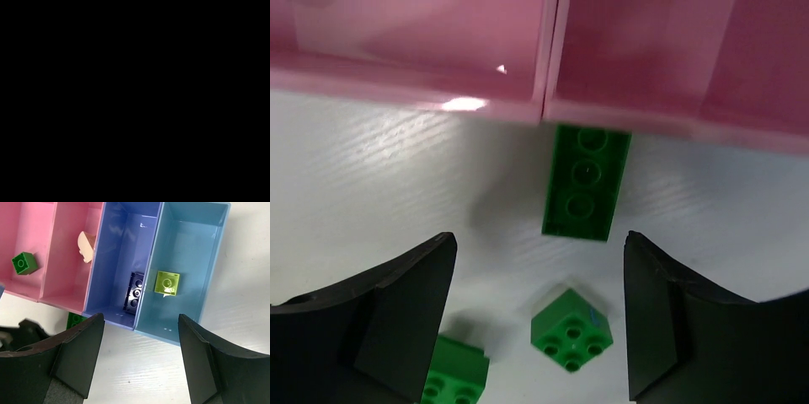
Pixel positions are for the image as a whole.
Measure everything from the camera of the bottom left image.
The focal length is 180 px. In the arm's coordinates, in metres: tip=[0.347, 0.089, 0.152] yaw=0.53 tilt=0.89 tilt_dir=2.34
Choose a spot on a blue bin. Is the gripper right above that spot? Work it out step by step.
Blue bin: at (129, 256)
Spot straight below the gripper: (168, 306)
Error right in the image ≈ -0.062 m
Error up in the image ≈ 0.082 m
Image right, in the arm's axes = (cos(yaw), sin(yaw)) = (cos(0.53), sin(0.53)) = (0.863, 0.506)
Image up, in the arm's axes = (-sin(yaw), cos(yaw)) = (-0.506, 0.863)
Move = error right × image right + error up × image up = -0.062 × (0.863, 0.506) + 0.082 × (-0.506, 0.863) = (-0.095, 0.039) m
New position = tip + move = (0.347, 0.089) + (-0.095, 0.039) = (0.252, 0.128) m
Length of the move = √((-0.095)² + 0.039²) = 0.103 m
Lined up (within 0.02 m)? 0.103 ≥ 0.02, so no
